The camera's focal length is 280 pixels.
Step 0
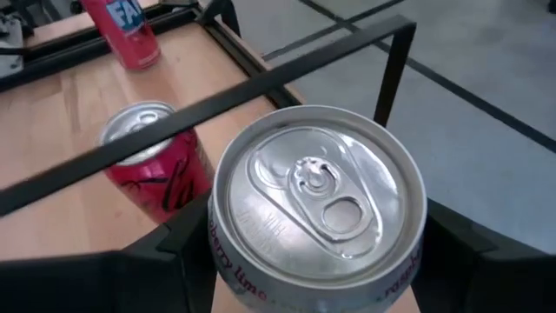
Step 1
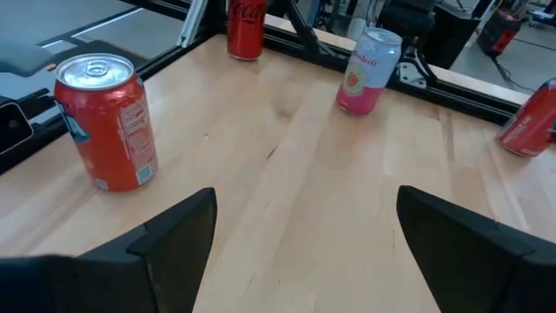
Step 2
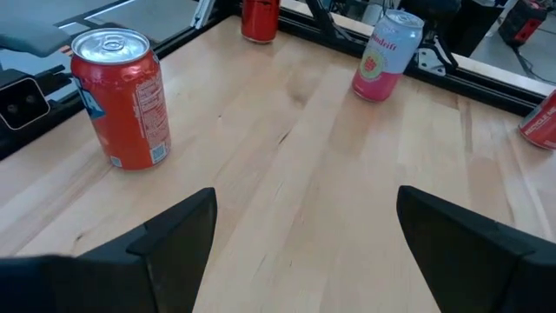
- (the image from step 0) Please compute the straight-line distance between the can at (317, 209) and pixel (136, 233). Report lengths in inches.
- Straight line: 9.8 inches.
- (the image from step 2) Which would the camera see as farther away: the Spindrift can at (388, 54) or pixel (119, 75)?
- The Spindrift can at (388, 54) sits farther back.
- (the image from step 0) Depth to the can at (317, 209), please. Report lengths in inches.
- Estimated at 2.8 inches.
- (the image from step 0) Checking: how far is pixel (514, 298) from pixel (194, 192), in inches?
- It comes to 7.2 inches.
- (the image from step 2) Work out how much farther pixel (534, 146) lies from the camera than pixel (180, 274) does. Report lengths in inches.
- Estimated 14.2 inches.
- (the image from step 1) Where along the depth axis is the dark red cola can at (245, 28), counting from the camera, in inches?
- 18.8 inches.
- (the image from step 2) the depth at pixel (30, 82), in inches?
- Depth: 10.8 inches.
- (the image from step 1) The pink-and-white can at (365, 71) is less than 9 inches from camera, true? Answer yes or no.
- No
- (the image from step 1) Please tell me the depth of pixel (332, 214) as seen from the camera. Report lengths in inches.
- The camera is 12.2 inches from pixel (332, 214).
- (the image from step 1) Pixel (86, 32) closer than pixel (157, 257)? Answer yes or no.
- No
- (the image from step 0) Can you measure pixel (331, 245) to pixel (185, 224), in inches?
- Somewhere around 1.5 inches.
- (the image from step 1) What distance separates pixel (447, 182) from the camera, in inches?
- About 15.0 inches from the camera.
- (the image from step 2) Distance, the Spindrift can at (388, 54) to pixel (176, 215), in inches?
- It's about 15.3 inches.
